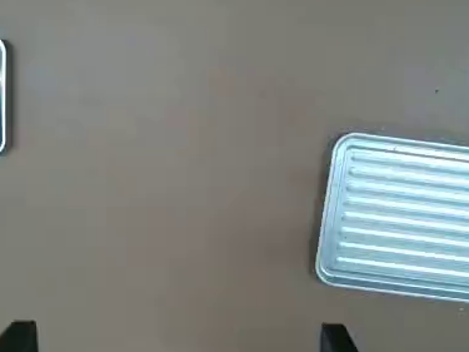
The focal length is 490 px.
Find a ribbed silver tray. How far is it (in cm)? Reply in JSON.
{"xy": [424, 219], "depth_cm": 62.5}
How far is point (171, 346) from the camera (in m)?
0.66
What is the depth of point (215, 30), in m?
0.60
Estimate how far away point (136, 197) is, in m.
0.63
